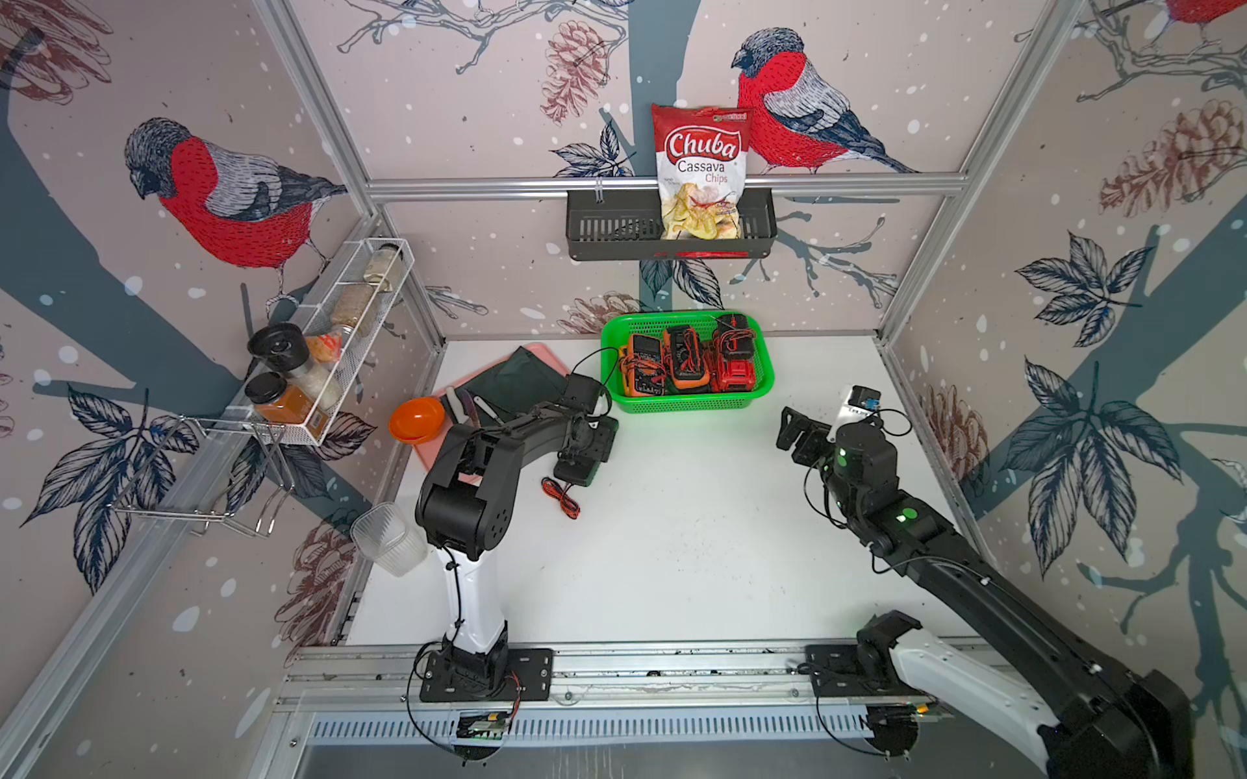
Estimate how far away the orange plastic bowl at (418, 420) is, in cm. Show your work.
True size: about 11.1 cm
Opposite edges: (390, 420), (445, 420)
Size in the image = 445 - 390 = 55 px
Focal length: about 470 px
Depth = focal length * true size / size in the image = 470 * 11.1 / 55 = 94.9 cm
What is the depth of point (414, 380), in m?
1.20
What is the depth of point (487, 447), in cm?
57.5
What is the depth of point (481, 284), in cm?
116.6
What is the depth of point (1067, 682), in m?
0.42
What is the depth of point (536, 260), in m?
1.13
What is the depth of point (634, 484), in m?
0.97
